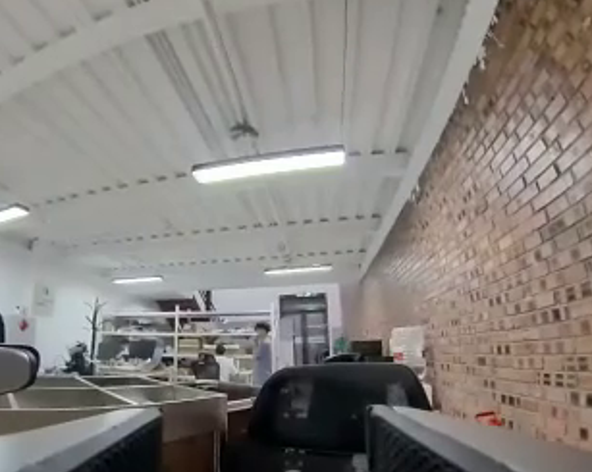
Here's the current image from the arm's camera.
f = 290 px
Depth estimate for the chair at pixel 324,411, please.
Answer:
About 50.0 cm.
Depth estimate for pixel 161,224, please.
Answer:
About 409.7 cm.
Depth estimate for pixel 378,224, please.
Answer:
About 452.8 cm.
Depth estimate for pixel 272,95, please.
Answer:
About 211.0 cm.
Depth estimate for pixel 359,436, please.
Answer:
About 47.0 cm.
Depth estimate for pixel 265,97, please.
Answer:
About 212.2 cm.
